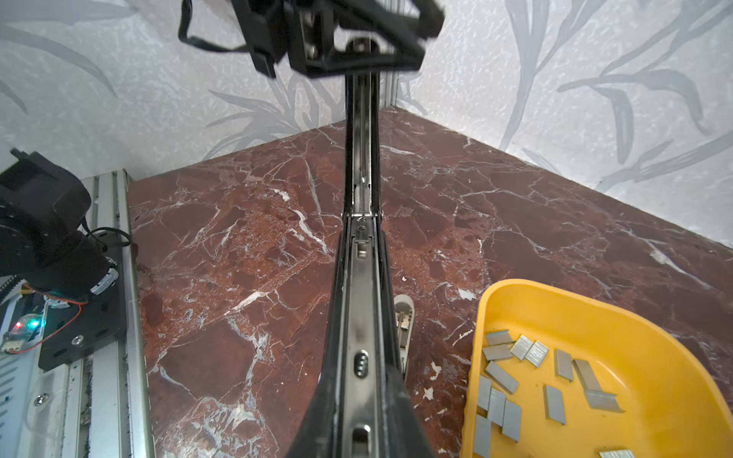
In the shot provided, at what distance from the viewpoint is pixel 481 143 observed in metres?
0.61

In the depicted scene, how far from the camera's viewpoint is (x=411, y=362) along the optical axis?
0.27 metres

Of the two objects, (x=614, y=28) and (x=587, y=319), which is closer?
(x=587, y=319)

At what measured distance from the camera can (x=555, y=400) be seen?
0.768 feet

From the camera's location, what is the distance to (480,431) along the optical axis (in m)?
0.22

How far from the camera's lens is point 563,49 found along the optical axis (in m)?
0.47

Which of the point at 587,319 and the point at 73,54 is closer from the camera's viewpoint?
the point at 587,319

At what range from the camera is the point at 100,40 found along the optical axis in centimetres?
44.5

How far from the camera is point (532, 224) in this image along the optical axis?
0.41 m

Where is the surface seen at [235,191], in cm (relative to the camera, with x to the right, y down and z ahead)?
(-22.9, -7.0, 48.6)

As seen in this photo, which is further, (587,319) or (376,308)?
(587,319)

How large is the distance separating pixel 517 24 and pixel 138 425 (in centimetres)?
80.3

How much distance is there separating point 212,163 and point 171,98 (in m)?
0.14

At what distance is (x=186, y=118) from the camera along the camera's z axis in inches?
22.38

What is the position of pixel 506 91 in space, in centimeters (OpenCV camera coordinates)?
(33.2, -29.0, 57.2)

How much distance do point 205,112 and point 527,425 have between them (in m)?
0.73

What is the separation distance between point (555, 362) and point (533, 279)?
0.11 metres
